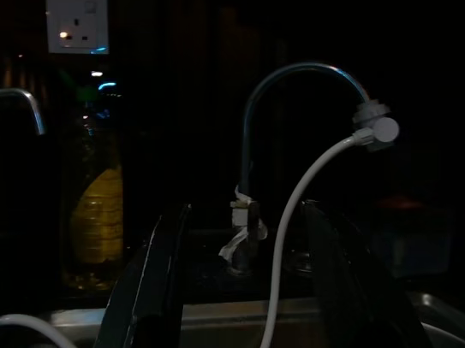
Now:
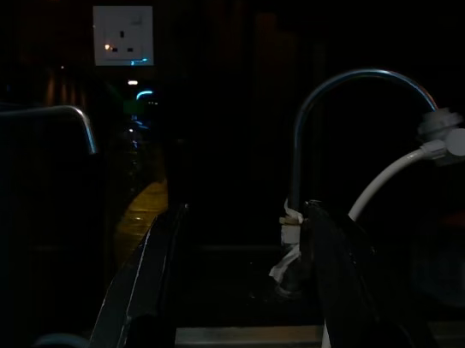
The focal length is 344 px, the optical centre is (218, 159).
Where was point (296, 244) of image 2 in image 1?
[245, 225]
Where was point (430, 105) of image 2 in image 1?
[362, 97]
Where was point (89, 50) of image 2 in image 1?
[43, 38]
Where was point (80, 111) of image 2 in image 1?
[28, 94]
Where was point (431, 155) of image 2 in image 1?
[361, 141]
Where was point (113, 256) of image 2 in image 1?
[68, 241]
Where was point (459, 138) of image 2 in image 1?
[384, 126]
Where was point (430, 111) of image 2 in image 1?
[362, 102]
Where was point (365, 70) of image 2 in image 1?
[306, 63]
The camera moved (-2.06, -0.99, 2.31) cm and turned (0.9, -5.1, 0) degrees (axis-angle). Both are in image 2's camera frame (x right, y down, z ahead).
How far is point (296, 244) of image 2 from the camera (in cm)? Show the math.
In image 1: (245, 225)
Lens distortion: small
With the camera's turn undone = (245, 225) rotated by (-0.9, 5.1, 0) degrees = (276, 231)
Disparity in x = 276 − 296 = -20 px
Pixels from centre = 276 − 218 = 58 px
Depth = (focal length × move right − pixels from centre × move ahead) ÷ disparity = (344 × (-2.06) − 58 × 2.31) ÷ (-20) = (-708.64 − 133.98) ÷ (-20) = -842.62 ÷ (-20) = 42.1 cm
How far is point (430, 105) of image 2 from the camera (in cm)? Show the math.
In image 1: (362, 97)
Lens distortion: small
With the camera's turn undone = (362, 97) rotated by (-0.9, 5.1, 0) degrees = (399, 100)
Disparity in x = 399 − 430 = -31 px
Pixels from centre = 399 − 218 = 181 px
Depth = (focal length × move right − pixels from centre × move ahead) ÷ disparity = (344 × (-2.06) − 181 × 2.31) ÷ (-31) = (-708.64 − 418.11) ÷ (-31) = -1126.75 ÷ (-31) = 36.3 cm
